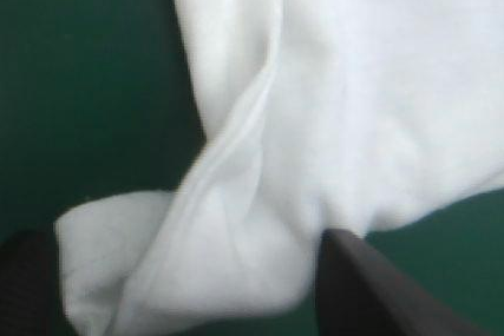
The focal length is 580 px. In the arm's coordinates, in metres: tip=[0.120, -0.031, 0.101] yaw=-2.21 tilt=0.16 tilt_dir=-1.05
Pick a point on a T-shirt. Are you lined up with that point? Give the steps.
T-shirt: pixel (198, 267)
Spot straight below the gripper: (190, 271)
Gap right in the picture ≈ 0.001 m
Gap up in the picture ≈ 0.003 m
Picture right, in the arm's axes = (cos(yaw), sin(yaw)) = (cos(-2.21), sin(-2.21)) = (-0.597, -0.803)
Picture up, in the arm's axes = (-sin(yaw), cos(yaw)) = (0.803, -0.597)
Move = gap right × picture right + gap up × picture up = 0.001 × (-0.597, -0.803) + 0.003 × (0.803, -0.597) = (0.002, -0.003) m
New position = tip + move = (0.120, -0.031) + (0.002, -0.003) = (0.122, -0.034) m
Length of the move = √(0.002² + (-0.003)²) = 0.004 m
Lined up (within 0.02 m)? 0.004 < 0.02, so yes
